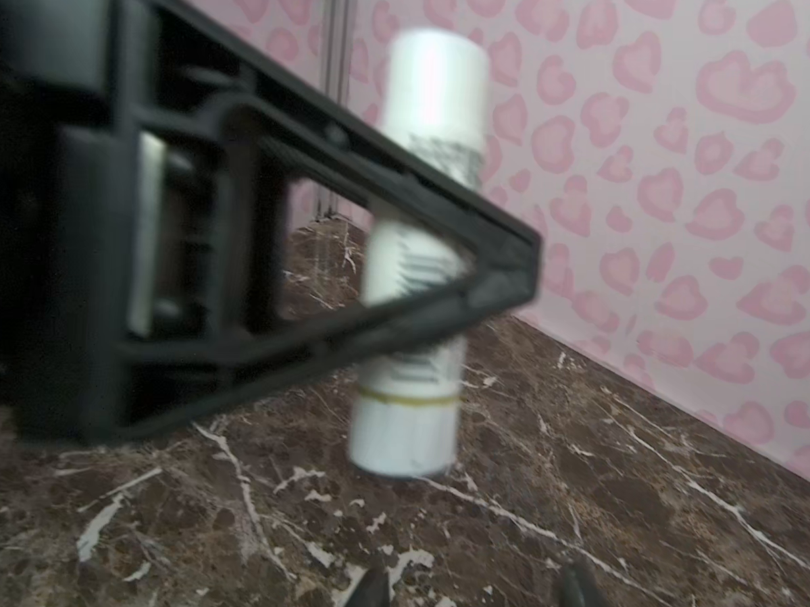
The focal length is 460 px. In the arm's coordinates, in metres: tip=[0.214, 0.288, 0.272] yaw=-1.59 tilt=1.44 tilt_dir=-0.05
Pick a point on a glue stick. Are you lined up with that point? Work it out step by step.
Glue stick: at (430, 90)
Going straight down, the gripper lands: below the picture
Error right in the picture ≈ -0.023 m
Error up in the picture ≈ 0.054 m
Picture right, in the arm's axes = (cos(yaw), sin(yaw)) = (cos(-1.59), sin(-1.59)) = (-0.019, -1.000)
Picture up, in the arm's axes = (-sin(yaw), cos(yaw)) = (1.000, -0.019)
Move = error right × picture right + error up × picture up = -0.023 × (-0.019, -1.000) + 0.054 × (1.000, -0.019) = (0.054, 0.022) m
New position = tip + move = (0.214, 0.288) + (0.054, 0.022) = (0.268, 0.310) m
Distance to move = √(0.054² + 0.022²) = 0.058 m
Lined up (within 0.02 m)? 0.058 ≥ 0.02, so no
